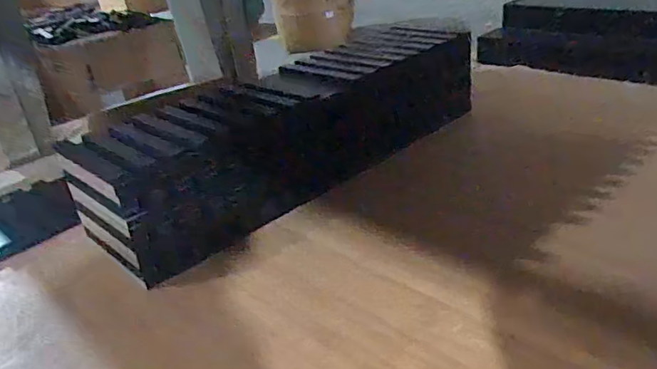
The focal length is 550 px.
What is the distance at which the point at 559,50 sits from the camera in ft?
6.915

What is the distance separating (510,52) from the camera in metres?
2.165

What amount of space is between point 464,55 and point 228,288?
65.9 centimetres

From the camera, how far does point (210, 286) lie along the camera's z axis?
652 millimetres

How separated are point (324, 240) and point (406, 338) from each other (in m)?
0.223

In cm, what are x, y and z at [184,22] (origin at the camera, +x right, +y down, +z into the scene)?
(-41.3, -46.7, 157.4)

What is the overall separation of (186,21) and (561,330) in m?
1.365

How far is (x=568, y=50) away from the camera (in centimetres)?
208.2

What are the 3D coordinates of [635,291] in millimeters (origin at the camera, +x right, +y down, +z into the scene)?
(315, 110, 561)

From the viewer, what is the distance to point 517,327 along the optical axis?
526 mm

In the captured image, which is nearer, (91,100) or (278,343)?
(278,343)

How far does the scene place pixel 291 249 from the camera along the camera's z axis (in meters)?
0.709

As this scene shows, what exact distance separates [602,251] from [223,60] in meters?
1.159

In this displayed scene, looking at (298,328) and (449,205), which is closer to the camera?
(298,328)

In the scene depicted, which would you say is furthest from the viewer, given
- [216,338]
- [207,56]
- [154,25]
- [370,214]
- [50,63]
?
[154,25]

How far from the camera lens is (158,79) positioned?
2591 mm

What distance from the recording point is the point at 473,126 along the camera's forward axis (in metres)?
1.042

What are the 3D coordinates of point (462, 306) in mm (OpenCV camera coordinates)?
(139, 127, 566)

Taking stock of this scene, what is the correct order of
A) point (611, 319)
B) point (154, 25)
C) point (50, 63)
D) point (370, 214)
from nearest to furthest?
1. point (611, 319)
2. point (370, 214)
3. point (50, 63)
4. point (154, 25)

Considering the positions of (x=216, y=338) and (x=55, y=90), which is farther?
(x=55, y=90)

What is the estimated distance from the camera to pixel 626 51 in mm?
1962

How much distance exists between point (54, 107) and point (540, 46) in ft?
6.156

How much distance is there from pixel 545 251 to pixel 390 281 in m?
0.189
